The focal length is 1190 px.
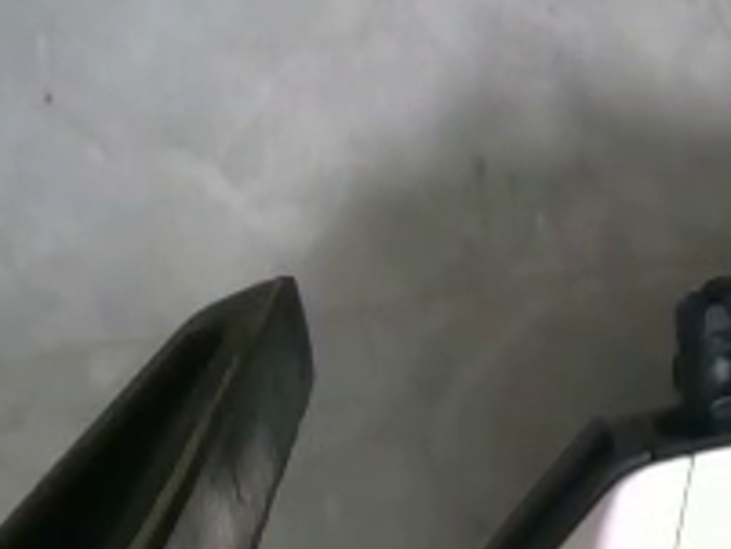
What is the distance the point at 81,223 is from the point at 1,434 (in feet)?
0.397

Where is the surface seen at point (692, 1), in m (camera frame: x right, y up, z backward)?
(0.169, 0.143, -0.611)

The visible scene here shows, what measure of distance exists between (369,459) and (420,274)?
0.108 m

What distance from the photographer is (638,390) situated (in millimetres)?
651

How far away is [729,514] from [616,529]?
0.041 metres

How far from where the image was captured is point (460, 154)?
63.3cm

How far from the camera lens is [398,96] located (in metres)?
0.631

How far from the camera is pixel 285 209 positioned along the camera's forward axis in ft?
2.117

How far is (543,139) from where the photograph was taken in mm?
629

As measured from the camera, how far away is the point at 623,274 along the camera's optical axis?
63.9cm

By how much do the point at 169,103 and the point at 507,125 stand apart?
0.546 feet

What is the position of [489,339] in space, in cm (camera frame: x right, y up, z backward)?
(6.7, -3.5, -65.1)

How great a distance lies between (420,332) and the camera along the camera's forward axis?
2.141 feet

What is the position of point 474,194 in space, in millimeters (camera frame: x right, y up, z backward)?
(58, 42, -637)

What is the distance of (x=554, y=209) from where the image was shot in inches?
25.00

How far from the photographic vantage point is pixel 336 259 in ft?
2.127

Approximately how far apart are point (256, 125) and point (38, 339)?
0.158m

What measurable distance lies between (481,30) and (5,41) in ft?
0.744
